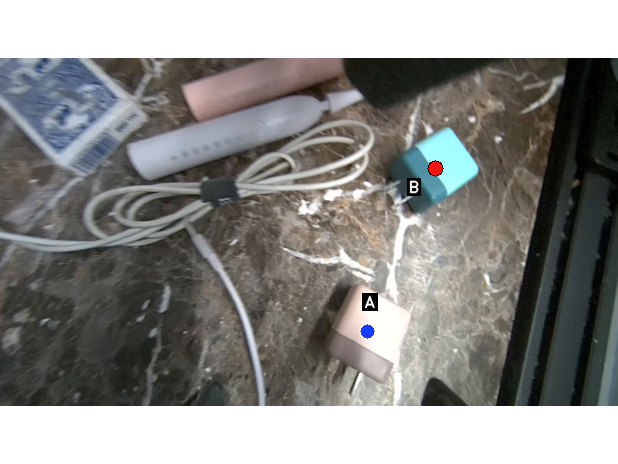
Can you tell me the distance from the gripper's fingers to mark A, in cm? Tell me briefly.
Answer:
5.7 centimeters.
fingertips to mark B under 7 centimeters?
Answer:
no
